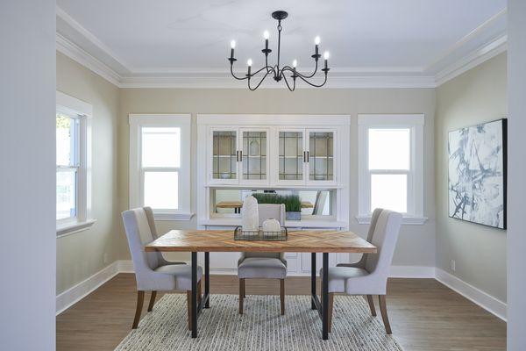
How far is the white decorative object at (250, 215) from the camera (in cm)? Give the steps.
Opposite edges: (250, 194), (250, 230)
Physical size ≈ 33.2 cm
Apparent size = 230 − 194 = 36 px
Focal length ≈ 360 px
Depth = focal length × physical size ÷ apparent size = 360 × 33.2 ÷ 36 = 332.0 cm
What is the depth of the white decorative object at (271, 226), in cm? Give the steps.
Opposite edges: (262, 227), (281, 227)
Physical size ≈ 17.1 cm
Apparent size = 281 − 262 = 19 px
Depth = focal length × physical size ÷ apparent size = 360 × 17.1 ÷ 19 = 324.0 cm
